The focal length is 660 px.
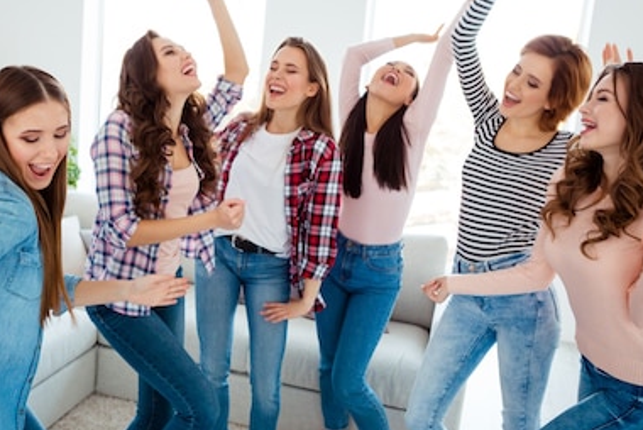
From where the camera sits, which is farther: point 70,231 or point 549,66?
point 70,231

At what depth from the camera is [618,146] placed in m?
1.54

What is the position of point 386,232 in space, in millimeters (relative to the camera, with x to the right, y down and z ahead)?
(205, 56, 2142)

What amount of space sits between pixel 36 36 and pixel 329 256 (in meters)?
3.83

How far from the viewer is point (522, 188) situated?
1.86m

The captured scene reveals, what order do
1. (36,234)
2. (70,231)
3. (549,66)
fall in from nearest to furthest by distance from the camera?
(36,234), (549,66), (70,231)

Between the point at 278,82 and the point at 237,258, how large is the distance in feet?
1.82

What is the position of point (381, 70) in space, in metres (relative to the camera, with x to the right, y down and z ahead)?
(0.19, -0.47, 2.14)

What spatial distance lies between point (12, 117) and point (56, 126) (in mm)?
84

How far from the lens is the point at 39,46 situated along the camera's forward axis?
4.83m

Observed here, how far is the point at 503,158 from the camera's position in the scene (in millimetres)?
1900

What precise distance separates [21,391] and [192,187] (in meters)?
0.74

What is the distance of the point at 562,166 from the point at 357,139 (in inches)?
25.9

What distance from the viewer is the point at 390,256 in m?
2.15

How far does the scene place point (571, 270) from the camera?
61.9 inches

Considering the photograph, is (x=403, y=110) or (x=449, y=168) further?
(x=449, y=168)

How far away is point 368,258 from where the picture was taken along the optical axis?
213 cm

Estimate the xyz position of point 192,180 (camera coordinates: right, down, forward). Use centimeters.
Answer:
(-36, -10, 180)

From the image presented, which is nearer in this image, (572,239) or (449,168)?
(572,239)

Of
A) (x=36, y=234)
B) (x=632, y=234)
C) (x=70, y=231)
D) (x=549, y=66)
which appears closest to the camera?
(x=36, y=234)

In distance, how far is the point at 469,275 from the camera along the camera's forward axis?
1.84m

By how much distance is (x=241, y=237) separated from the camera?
6.63ft

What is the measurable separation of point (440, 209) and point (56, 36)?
10.2 feet
